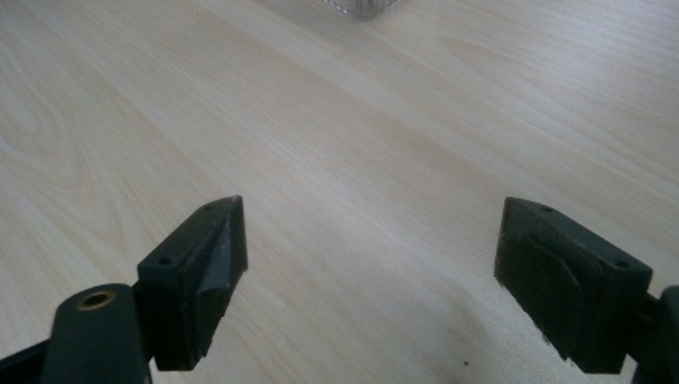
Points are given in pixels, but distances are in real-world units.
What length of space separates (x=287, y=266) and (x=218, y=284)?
6.4 centimetres

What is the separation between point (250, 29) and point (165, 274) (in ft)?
0.647

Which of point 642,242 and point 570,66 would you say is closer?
point 642,242

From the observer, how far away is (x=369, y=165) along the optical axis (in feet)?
0.530

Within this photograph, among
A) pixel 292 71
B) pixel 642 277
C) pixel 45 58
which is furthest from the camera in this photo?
pixel 45 58

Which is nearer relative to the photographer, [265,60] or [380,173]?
[380,173]

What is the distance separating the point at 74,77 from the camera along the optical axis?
0.702 ft

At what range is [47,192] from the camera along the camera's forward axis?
0.172m

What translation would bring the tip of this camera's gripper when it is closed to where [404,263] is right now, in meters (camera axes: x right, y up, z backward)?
(0.017, -0.022, -0.026)

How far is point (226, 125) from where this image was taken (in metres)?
0.182

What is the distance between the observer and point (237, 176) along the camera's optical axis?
16.6 cm

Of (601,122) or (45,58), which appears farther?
(45,58)

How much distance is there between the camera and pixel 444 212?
14.7 cm

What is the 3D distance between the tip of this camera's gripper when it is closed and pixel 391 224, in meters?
0.037

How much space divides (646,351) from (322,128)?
14.3cm

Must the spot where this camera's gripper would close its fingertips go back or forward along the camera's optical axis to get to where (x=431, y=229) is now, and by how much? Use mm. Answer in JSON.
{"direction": "forward", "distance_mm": 31}

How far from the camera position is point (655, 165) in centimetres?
14.8

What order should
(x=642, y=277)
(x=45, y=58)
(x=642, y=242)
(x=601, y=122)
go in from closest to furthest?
1. (x=642, y=277)
2. (x=642, y=242)
3. (x=601, y=122)
4. (x=45, y=58)

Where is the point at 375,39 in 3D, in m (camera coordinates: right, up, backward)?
(0.022, 0.090, -0.204)

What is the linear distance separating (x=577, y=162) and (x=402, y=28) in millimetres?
121

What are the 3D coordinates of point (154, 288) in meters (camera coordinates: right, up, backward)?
(-0.034, -0.018, -0.064)

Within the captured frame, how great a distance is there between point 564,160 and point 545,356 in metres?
0.084

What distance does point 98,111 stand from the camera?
7.76 inches

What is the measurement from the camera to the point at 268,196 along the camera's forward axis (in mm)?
159

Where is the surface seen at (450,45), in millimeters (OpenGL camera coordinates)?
(63, 82, -195)

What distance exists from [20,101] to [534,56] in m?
0.298

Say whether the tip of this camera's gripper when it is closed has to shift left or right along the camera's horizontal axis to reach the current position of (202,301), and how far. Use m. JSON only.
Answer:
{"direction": "left", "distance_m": 0.037}
